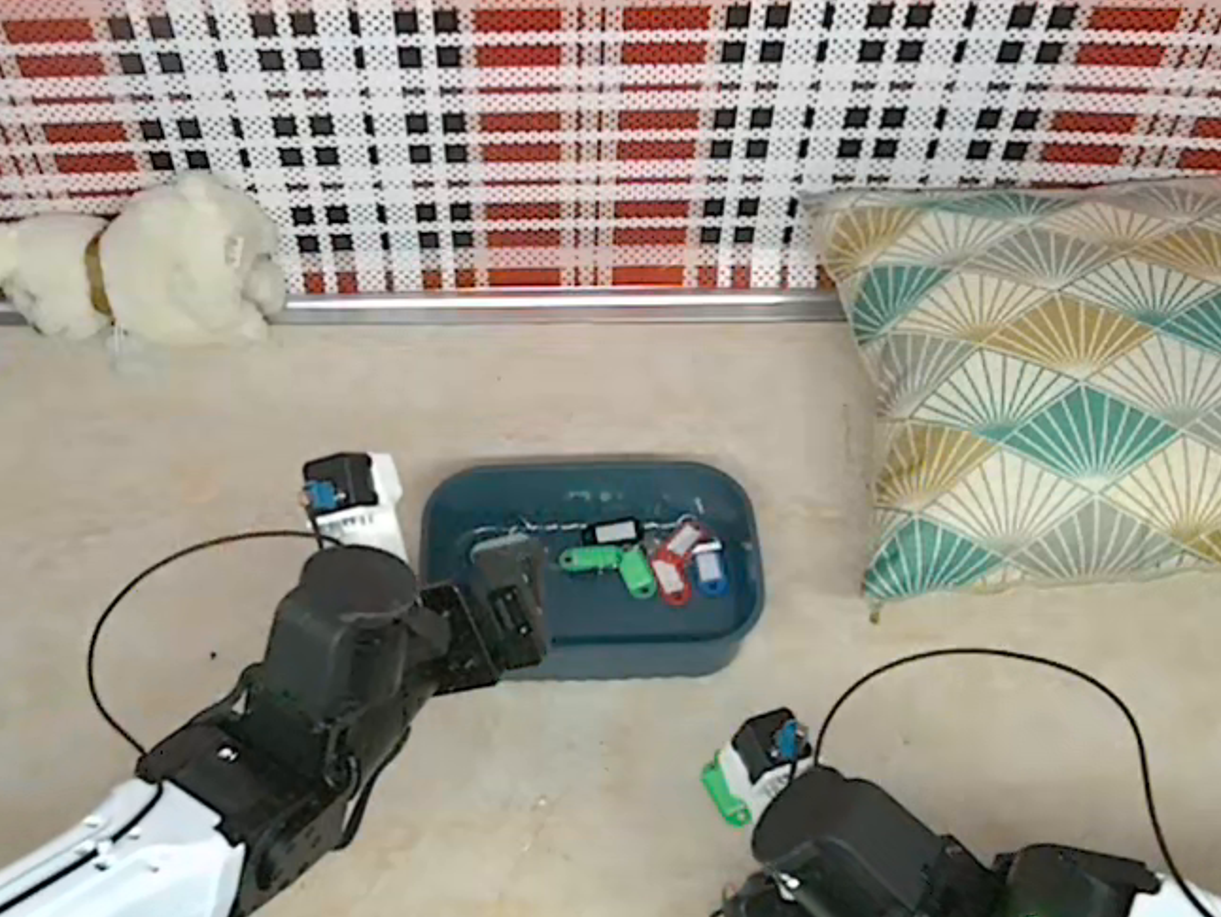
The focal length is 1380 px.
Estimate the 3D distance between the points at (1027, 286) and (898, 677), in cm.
39.9
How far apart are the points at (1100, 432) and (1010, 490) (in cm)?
7.6
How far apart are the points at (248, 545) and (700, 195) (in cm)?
63.5
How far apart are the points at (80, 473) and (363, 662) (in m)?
0.596
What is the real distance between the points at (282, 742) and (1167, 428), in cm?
64.6
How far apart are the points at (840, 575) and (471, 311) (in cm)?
45.3
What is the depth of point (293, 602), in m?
0.629
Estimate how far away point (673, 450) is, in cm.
113.5
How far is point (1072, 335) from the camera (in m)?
0.990
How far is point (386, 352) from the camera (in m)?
1.219
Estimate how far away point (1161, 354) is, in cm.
97.6
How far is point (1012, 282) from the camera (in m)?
1.028
